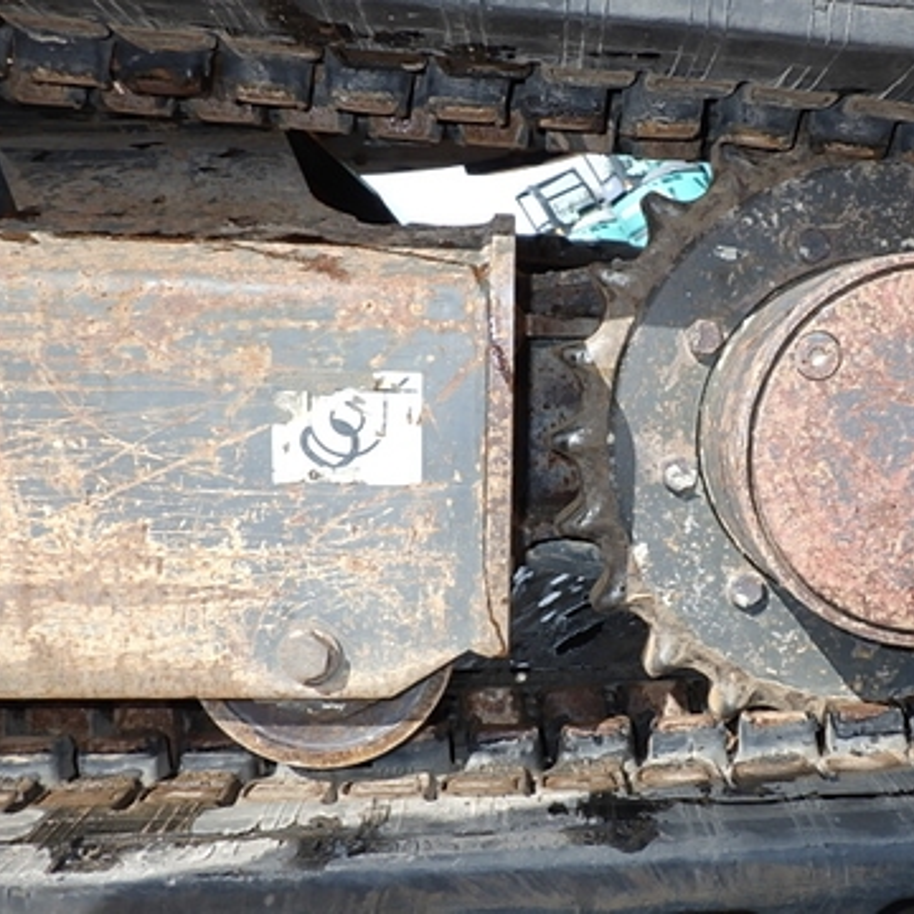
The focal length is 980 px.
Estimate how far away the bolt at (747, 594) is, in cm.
58.8
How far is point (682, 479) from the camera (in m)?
0.576
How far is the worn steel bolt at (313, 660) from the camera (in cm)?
50.1
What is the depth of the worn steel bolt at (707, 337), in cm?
57.4
